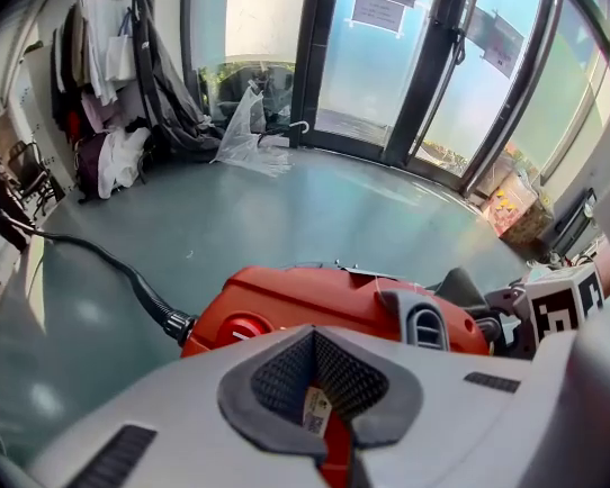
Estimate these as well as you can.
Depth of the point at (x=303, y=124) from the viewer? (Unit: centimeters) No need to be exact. Depth: 96 cm.
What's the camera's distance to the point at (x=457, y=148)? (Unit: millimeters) Roughly 1042 mm.
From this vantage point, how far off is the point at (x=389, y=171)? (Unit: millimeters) About 1270 mm from the camera.
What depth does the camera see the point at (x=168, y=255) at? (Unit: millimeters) Looks like 598 mm.
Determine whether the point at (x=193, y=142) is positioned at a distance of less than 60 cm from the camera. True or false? false
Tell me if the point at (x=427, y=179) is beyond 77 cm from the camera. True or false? true
